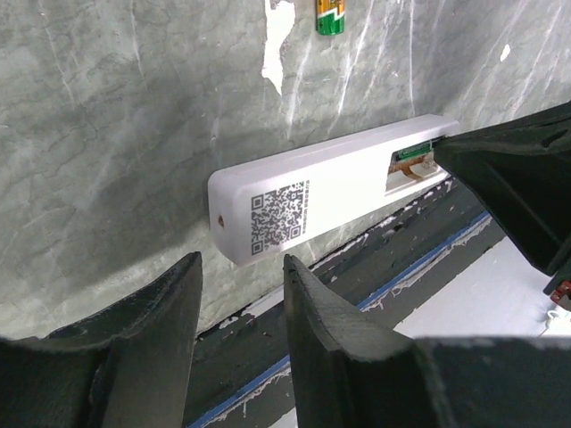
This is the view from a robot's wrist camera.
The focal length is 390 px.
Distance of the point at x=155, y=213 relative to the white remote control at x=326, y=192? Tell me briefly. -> approx 0.072 metres
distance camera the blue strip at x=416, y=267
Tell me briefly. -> Roughly 0.296 metres from the viewpoint.
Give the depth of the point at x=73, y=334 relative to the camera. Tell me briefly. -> Its depth is about 0.069 metres.
